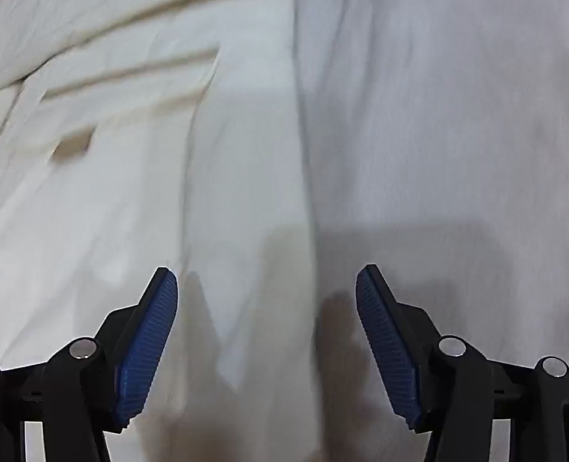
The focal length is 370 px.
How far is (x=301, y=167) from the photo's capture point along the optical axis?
142mm

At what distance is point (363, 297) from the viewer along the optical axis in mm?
111

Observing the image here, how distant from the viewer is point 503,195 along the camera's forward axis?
135 mm

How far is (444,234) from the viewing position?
0.137m

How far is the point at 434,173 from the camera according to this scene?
0.149m

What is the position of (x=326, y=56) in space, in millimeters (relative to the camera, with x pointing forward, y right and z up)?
(184, 23, 93)

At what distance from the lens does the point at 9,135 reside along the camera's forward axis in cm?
22.1

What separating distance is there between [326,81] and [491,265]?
11.8cm

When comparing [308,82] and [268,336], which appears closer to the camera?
[268,336]

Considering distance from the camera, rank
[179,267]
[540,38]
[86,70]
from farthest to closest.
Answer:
1. [86,70]
2. [540,38]
3. [179,267]

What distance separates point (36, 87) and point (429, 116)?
0.291 metres

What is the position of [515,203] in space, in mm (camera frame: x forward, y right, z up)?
(132, 95, 8)

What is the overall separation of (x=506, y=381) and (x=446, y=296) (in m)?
0.057

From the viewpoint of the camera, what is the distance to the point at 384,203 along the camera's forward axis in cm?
15.0

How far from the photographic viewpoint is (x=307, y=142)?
0.534ft

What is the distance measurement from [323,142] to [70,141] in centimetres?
13.6

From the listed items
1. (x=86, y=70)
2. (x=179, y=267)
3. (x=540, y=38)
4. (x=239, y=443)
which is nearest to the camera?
(x=239, y=443)

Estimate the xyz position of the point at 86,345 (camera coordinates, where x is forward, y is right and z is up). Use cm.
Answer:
(7.4, -4.5, -2.8)

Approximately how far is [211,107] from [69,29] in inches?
8.30

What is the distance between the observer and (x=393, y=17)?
18.1cm

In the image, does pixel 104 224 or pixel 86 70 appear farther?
pixel 86 70

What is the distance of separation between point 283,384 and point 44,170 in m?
0.164

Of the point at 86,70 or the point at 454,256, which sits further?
the point at 86,70
